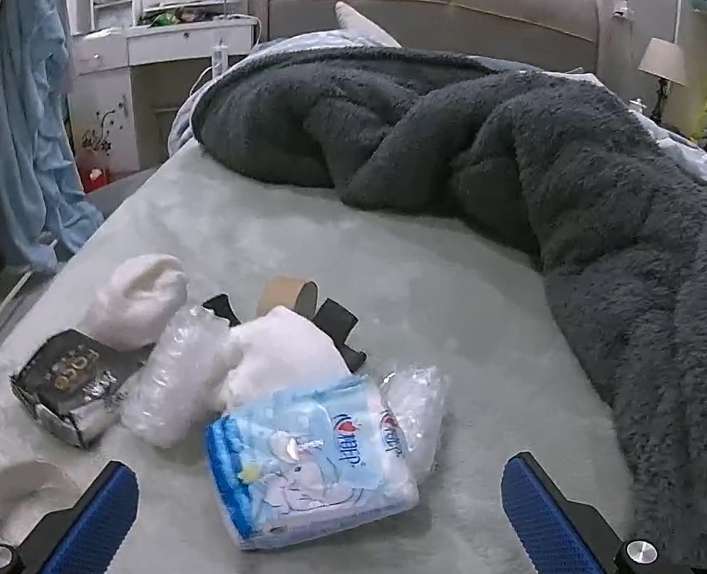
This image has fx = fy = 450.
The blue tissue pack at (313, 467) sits 15.7cm from the camera.
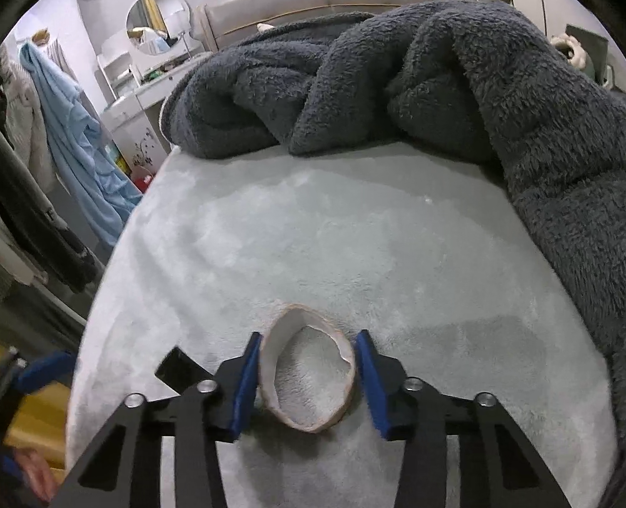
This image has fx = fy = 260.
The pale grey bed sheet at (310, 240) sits 17.3cm from the camera.
